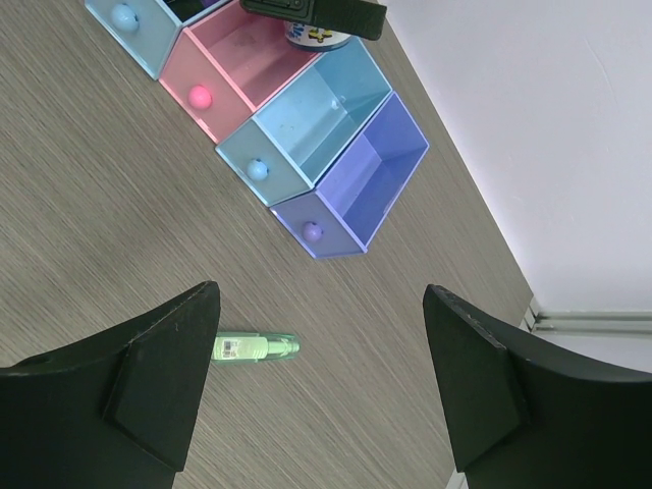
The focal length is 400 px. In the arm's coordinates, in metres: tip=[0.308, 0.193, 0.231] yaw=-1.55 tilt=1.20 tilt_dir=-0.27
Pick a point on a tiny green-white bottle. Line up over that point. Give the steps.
Tiny green-white bottle: at (255, 347)
Going straight down, the gripper lands at: (163, 314)
Gap right in the image ≈ 0.076 m
Gap up in the image ≈ -0.027 m
Image right, in the arm's axes = (cos(yaw), sin(yaw)) = (cos(-1.55), sin(-1.55)) = (0.021, -1.000)
Image up, in the arm's axes = (-sin(yaw), cos(yaw)) = (1.000, 0.021)
Move = gap right × image right + gap up × image up = 0.076 × (0.021, -1.000) + (-0.027) × (1.000, 0.021) = (-0.025, -0.077) m
New position = tip + move = (0.308, 0.193) + (-0.025, -0.077) = (0.283, 0.116) m
Length of the move = √((-0.025)² + (-0.077)²) = 0.081 m
Lined up already (within 0.02 m)? 0.081 ≥ 0.02, so no
